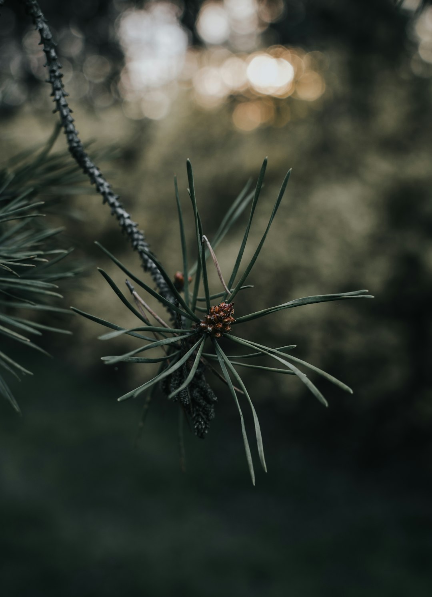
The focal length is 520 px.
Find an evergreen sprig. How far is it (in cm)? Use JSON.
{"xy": [212, 326], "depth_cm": 18.2}
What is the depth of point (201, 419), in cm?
17.7
